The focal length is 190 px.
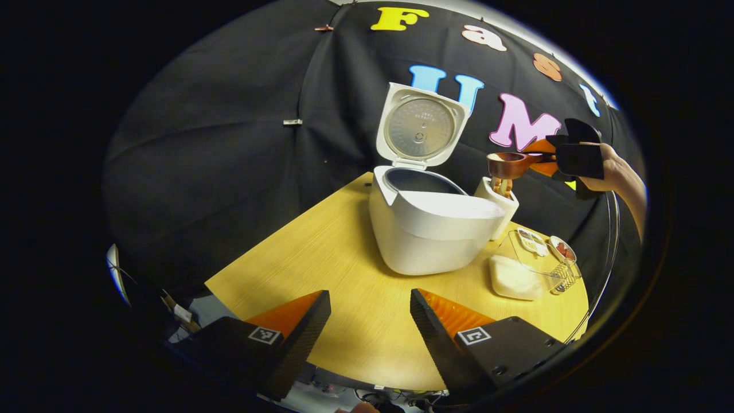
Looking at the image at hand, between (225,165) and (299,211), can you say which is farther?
(299,211)

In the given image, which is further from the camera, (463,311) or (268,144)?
(268,144)

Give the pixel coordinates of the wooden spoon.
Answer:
(507, 164)

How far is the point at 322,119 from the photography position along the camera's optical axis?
0.751 metres

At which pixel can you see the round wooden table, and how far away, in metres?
(321, 270), 0.329 metres

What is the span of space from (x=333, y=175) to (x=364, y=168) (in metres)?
0.174

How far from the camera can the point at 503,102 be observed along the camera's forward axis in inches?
19.18

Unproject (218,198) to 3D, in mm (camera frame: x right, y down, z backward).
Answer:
(-590, -58, -540)

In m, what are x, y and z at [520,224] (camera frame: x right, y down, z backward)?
(0.751, 0.075, -0.677)

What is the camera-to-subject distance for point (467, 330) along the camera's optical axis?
2.80 inches

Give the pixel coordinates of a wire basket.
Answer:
(564, 275)

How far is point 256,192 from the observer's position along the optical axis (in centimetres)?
71.0

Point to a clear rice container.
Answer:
(519, 275)

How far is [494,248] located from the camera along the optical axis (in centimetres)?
46.6

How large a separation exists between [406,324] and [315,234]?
0.301 metres

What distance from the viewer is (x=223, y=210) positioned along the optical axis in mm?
580

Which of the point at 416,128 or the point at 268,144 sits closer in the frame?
the point at 416,128

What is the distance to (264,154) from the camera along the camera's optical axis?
26.46 inches

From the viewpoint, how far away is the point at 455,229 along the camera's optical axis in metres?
0.257

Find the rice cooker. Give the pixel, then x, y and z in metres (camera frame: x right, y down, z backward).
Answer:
(433, 226), at (0.093, 0.025, -0.251)

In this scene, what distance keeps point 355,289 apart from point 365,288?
0.020 meters

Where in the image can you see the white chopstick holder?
[498,204]

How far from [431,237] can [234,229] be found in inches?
31.55
